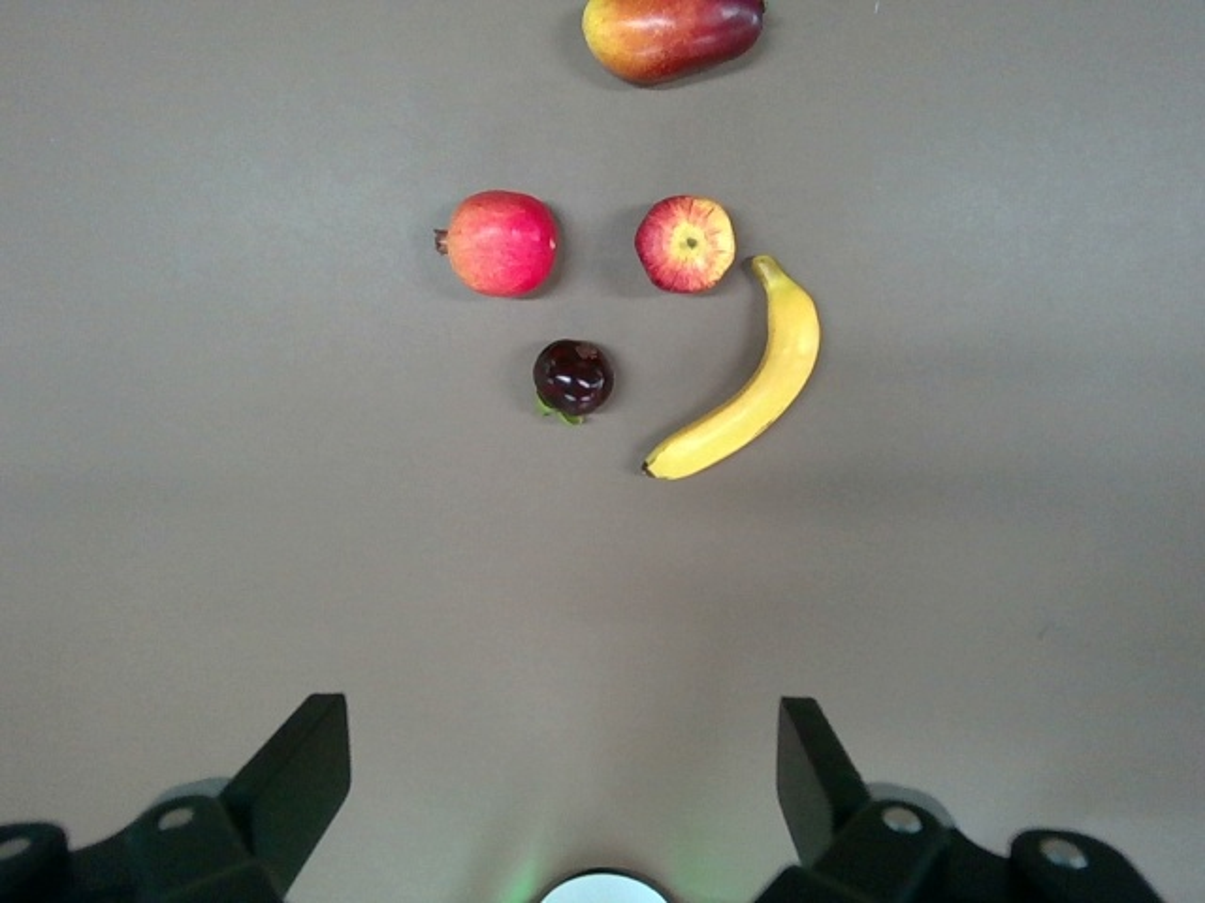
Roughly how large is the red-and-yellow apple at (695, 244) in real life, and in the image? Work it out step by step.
Actual span ≈ 6.9 cm
Edge pixels: (635, 244), (735, 244)
Apparent span = 735 - 635 = 100 px
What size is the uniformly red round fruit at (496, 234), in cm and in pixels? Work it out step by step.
Actual span ≈ 7.7 cm
Edge pixels: (463, 201), (543, 281)
Apparent span = √((543 - 463)² + (281 - 201)²) = 113 px
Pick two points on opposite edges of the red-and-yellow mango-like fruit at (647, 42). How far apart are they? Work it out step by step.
Actual span ≈ 11.6 cm
Edge pixels: (586, 42), (754, 42)
Apparent span = 754 - 586 = 168 px
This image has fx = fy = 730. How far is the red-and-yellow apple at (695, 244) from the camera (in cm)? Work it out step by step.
Depth = focal length × actual span / apparent span = 730 × 6.9 / 100 = 50.4 cm
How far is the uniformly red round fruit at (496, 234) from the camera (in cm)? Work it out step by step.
Depth = focal length × actual span / apparent span = 730 × 7.7 / 113 = 49.7 cm
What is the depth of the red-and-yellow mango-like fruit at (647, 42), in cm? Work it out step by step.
Depth = focal length × actual span / apparent span = 730 × 11.6 / 168 = 50.4 cm
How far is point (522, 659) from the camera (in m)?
0.660
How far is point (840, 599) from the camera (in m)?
0.637
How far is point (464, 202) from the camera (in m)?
0.567
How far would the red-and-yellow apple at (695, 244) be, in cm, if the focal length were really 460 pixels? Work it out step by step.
Depth = focal length × actual span / apparent span = 460 × 6.9 / 100 = 31.7 cm
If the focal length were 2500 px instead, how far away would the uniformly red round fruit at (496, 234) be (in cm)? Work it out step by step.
Depth = focal length × actual span / apparent span = 2500 × 7.7 / 113 = 170.4 cm
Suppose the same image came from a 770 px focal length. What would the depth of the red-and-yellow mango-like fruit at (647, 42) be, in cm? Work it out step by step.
Depth = focal length × actual span / apparent span = 770 × 11.6 / 168 = 53.2 cm
